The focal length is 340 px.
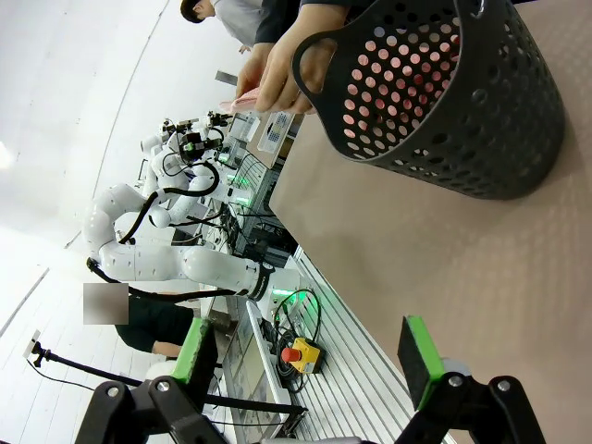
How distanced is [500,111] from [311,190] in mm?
680

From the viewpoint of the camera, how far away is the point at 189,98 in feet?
12.401

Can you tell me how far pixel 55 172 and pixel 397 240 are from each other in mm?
4694

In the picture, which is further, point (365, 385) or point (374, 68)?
point (365, 385)

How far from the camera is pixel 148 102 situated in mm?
3662

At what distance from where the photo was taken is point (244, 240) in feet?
7.180

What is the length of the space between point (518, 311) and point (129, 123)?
4.369m

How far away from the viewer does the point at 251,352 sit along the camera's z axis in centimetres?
118.8

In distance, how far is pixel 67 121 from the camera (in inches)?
135.64

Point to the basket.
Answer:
(443, 103)

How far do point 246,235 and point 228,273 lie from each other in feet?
3.769

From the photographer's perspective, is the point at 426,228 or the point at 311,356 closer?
the point at 426,228

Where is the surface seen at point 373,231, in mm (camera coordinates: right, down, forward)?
(136, 7, 587)

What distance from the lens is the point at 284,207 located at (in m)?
1.043

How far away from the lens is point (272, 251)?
7.945 feet

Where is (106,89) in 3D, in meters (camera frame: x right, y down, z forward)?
(-2.345, -1.711, 3.434)

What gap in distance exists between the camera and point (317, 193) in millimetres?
855

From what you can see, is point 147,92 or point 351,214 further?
point 147,92
